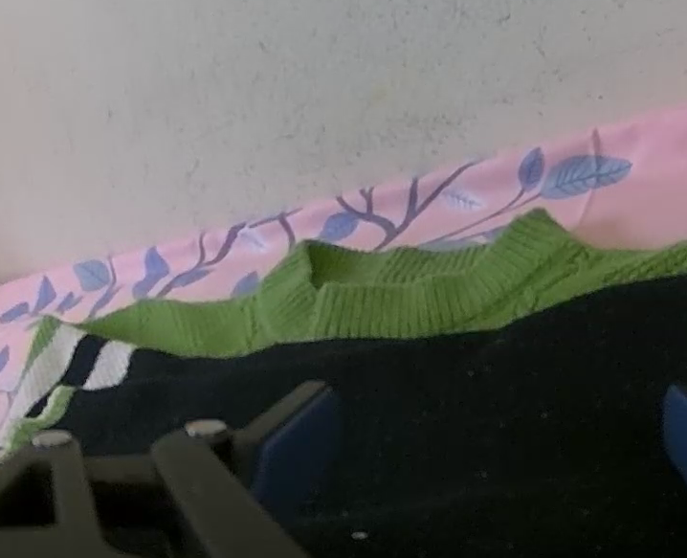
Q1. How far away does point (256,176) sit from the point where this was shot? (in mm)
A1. Around 404 millimetres.

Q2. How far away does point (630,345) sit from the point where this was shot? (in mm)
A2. Around 168 millimetres.

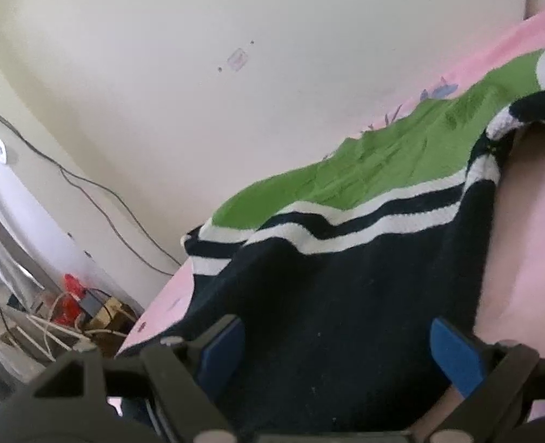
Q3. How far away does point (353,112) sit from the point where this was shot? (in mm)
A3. Around 512 millimetres.

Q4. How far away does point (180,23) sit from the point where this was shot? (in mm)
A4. Around 543 millimetres.

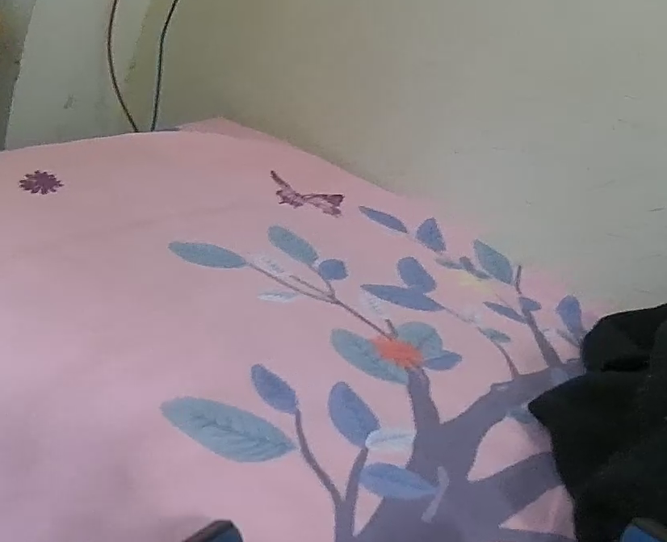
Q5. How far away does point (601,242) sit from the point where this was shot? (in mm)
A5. Around 405 millimetres.

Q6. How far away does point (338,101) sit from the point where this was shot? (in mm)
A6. Around 479 millimetres.

